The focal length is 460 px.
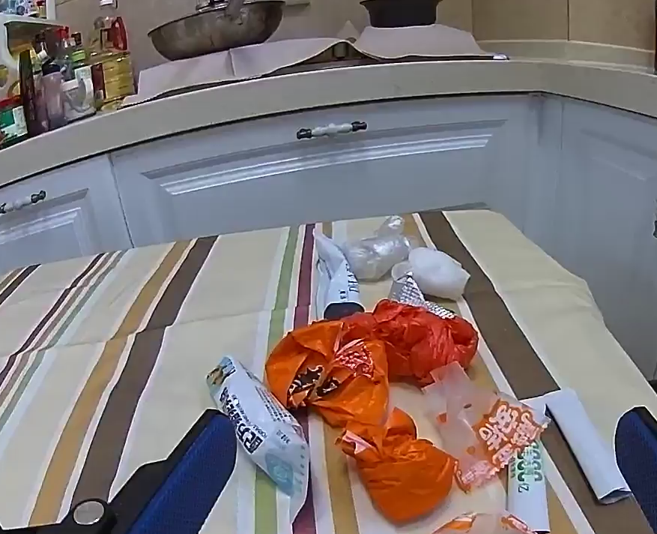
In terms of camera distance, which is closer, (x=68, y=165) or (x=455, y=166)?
(x=68, y=165)

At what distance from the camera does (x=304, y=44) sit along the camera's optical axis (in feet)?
2.55

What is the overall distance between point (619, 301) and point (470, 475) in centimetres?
63.4

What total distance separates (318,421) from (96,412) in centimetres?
17.3

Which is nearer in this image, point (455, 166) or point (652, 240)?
point (652, 240)

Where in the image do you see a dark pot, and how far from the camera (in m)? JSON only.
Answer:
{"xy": [399, 7], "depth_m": 0.922}

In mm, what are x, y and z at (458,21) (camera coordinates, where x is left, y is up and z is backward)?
(-359, 751, -1224)

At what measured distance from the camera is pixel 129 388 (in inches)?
12.76

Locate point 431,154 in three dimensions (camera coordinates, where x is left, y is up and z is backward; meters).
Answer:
(-0.183, 0.206, -0.812)

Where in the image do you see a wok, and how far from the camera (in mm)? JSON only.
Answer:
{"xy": [216, 29], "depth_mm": 827}

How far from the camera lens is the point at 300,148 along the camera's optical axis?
0.78 meters

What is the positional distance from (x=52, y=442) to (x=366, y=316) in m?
0.25

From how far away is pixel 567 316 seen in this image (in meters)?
0.32

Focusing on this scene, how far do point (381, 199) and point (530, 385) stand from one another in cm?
60.4

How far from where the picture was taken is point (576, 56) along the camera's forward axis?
0.81 metres

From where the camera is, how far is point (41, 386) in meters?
0.34

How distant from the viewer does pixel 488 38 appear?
45.28 inches

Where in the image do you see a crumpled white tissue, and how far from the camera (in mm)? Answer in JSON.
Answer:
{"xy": [437, 268], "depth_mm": 363}

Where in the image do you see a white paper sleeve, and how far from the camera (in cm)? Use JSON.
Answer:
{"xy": [582, 437], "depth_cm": 20.8}

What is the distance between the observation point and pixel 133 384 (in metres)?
0.33

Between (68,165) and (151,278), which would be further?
(68,165)

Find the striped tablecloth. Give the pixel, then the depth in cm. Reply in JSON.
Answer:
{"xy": [52, 370], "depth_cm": 35.9}
